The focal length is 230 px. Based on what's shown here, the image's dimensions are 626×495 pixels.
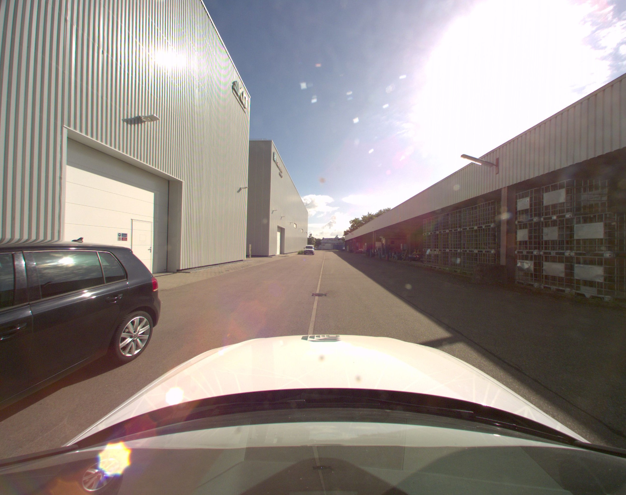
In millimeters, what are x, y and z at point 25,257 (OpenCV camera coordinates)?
(-2432, 90, 1949)

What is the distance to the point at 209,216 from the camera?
557 inches

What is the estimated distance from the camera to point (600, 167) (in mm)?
10739

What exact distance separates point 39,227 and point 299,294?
267 inches

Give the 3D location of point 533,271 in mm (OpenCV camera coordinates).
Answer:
(7508, 867, 8155)

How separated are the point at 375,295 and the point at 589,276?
579 centimetres

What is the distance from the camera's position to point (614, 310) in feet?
17.4

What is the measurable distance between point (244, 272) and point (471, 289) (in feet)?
32.9

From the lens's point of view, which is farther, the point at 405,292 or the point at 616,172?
the point at 616,172

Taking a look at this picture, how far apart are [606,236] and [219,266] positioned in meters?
16.8

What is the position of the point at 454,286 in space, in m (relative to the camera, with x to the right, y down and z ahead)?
(5.17, 1.48, 8.83)

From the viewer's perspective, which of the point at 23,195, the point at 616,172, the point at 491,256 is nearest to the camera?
the point at 23,195

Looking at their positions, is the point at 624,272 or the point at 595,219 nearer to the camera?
the point at 624,272

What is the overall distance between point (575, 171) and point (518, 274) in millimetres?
7084

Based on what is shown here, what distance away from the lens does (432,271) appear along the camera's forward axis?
1402 centimetres

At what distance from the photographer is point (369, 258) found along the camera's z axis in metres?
31.0

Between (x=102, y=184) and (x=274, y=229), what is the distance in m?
24.0

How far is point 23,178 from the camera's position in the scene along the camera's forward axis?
5407 millimetres

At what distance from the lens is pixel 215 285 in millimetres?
8015

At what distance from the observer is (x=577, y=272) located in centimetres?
675

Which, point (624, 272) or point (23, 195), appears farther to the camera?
point (624, 272)

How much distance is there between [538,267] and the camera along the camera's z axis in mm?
8068

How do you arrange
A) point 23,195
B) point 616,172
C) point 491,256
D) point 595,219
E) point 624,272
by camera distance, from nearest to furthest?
point 23,195 → point 624,272 → point 595,219 → point 491,256 → point 616,172
